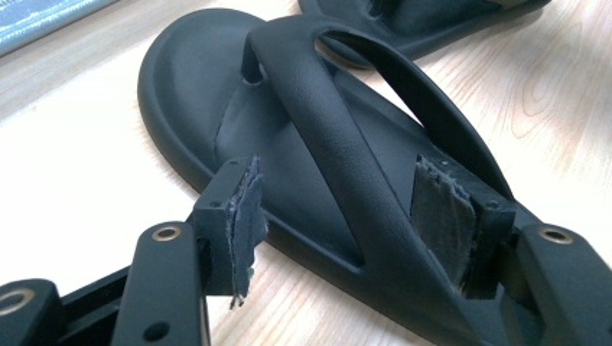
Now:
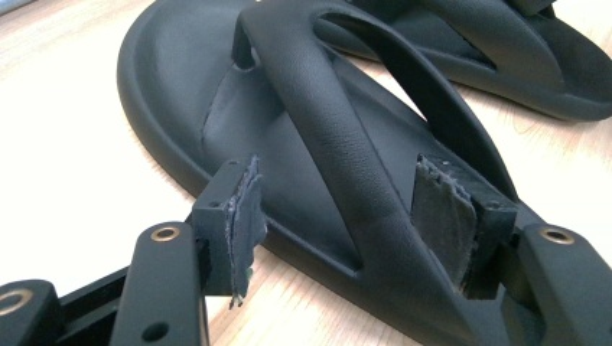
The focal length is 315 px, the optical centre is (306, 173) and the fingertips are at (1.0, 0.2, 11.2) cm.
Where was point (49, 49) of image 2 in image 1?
[77, 69]
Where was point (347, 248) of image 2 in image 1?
[349, 247]
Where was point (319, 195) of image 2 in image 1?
[322, 196]
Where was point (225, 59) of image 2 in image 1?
[235, 75]
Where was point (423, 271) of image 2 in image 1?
[423, 270]
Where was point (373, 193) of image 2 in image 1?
[372, 194]
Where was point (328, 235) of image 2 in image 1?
[331, 234]
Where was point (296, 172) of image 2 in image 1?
[301, 176]
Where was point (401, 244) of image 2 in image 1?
[401, 244]
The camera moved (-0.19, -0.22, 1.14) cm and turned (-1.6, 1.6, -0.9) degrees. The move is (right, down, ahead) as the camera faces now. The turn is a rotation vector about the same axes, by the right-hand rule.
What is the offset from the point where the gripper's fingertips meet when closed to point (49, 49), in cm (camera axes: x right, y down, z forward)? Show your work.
Same point in image 1: (77, 69)
Lens distortion: small
Corrected for the turn = (77, 69) rotated by (1.6, -1.6, 0.9) degrees = (63, 53)
Parallax in x = 63 - 49 = 14 px
Pixels from centre = 63 - 306 = -243 px
Depth = (focal length * move right - pixels from centre * move ahead) / parallax = (315 * (-0.19) - (-243) * 1.14) / 14 = (-59.85 - (-277.02)) / 14 = 217.17 / 14 = 15.5 cm
Right of the camera ~ -12.8 cm
Down from the camera ~ -6.2 cm
From the fingertips = (right, down, depth) - fingertips = (-12.8, -6.2, 15.5) - (1.0, 0.2, 11.2) = (-13.8, -6.4, 4.3) cm
Is that point where the fingertips would close? no
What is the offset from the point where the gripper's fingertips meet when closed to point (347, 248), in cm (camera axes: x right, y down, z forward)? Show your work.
Same point in image 1: (349, 247)
Lens distortion: small
Corrected for the turn = (349, 247) rotated by (1.6, -1.6, 0.9) degrees = (339, 238)
Parallax in y = 238 - 248 = -10 px
Pixels from centre = 238 - 173 = 65 px
Depth = (focal length * move down - pixels from centre * move ahead) / parallax = (315 * (-0.22) - 65 * 1.14) / (-10) = (-69.3 - 74.1) / (-10) = -143.4 / (-10) = 14.3 cm
Right of the camera = (x - centre x) * depth / focal length = (347 - 306) * 14.3 / 315 = 1.9 cm
Down from the camera = (y - centre y) * depth / focal length = (248 - 173) * 14.3 / 315 = 3.4 cm
From the fingertips = (right, down, depth) - fingertips = (1.9, 3.4, 14.3) - (1.0, 0.2, 11.2) = (0.9, 3.2, 3.1) cm
Is that point where the fingertips would close? no
